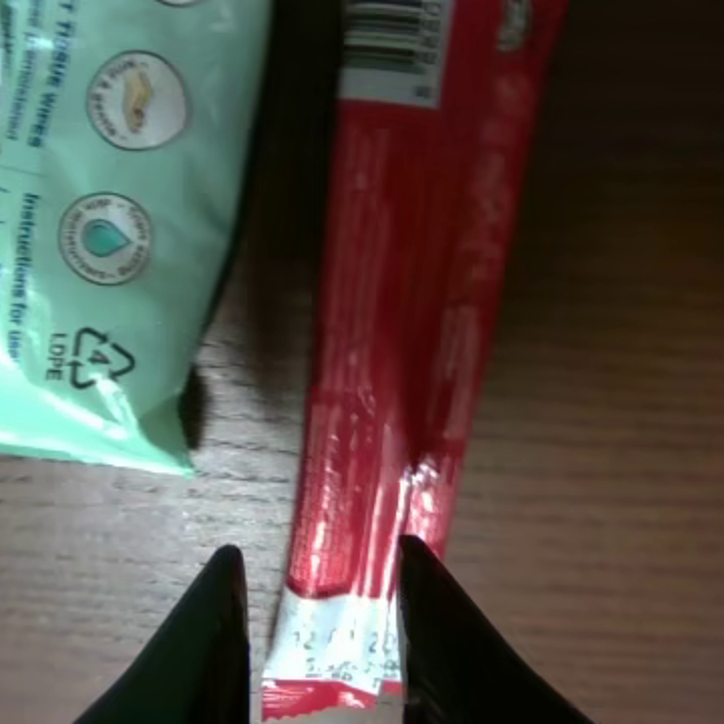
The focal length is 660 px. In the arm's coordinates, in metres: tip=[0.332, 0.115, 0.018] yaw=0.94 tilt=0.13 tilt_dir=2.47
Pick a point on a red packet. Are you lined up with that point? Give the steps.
Red packet: at (443, 57)
Going straight down, the gripper lands at: (304, 531)
Offset right in the image ~ 0.018 m
Offset up in the image ~ 0.074 m
Image right, in the arm's axes = (cos(yaw), sin(yaw)) = (cos(0.94), sin(0.94)) = (0.590, 0.808)
Image up, in the arm's axes = (-sin(yaw), cos(yaw)) = (-0.808, 0.590)
Move = offset right * image right + offset up * image up = 0.018 * (0.590, 0.808) + 0.074 * (-0.808, 0.590) = (-0.049, 0.058) m
Goal = tip + move = (0.332, 0.115) + (-0.049, 0.058) = (0.283, 0.173) m
Distance to move = sqrt((-0.049)**2 + 0.058**2) = 0.076 m
Lined up (within 0.02 m)? 0.076 >= 0.02, so no
